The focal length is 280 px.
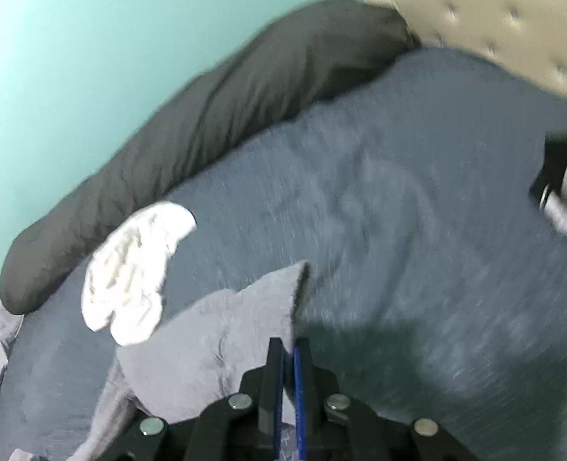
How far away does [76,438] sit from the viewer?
0.30 meters

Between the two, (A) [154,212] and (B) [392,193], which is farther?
(A) [154,212]

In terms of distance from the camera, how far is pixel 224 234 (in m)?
0.49

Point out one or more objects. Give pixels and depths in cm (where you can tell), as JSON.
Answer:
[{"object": "crumpled white garment", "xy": [131, 266], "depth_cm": 54.1}, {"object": "grey garment", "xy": [232, 326]}]

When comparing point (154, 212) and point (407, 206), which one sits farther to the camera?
point (154, 212)

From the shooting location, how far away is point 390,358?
0.22m

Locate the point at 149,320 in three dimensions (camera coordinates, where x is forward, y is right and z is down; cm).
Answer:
(41.4, -22.3, 14.2)

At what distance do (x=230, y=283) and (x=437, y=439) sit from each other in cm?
36.6

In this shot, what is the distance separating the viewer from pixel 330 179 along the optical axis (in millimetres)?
454

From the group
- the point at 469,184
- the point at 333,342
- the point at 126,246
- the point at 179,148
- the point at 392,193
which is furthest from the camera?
the point at 179,148

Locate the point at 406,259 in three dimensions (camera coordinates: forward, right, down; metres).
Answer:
(0.288, 0.134, 0.029)

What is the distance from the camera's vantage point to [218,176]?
67.4 cm

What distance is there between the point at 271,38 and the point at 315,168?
1.566 feet

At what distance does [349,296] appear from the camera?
11.50 inches

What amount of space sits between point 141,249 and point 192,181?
0.24 meters

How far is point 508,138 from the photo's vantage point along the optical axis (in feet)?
1.05

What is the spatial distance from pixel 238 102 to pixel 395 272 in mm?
584

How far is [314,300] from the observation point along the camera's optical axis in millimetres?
310
